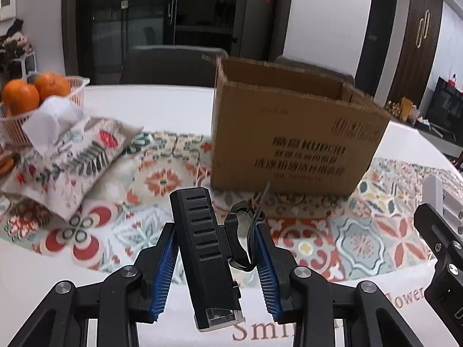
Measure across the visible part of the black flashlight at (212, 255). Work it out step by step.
Real span ~ 2.1 cm
Edges: (182, 263), (230, 252)
Apparent span = sqrt((230 - 182)**2 + (263 - 252)**2) = 49 px
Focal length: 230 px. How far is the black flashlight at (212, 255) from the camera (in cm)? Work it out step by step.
Distance from the camera = focal length * real span / apparent span = 230 * 2.1 / 49 = 9.9 cm
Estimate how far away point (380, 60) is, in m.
2.120
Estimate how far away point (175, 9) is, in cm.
118.8
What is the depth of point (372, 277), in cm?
20.8
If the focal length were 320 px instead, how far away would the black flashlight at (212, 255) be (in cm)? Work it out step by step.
Distance from the camera = focal length * real span / apparent span = 320 * 2.1 / 49 = 13.7 cm
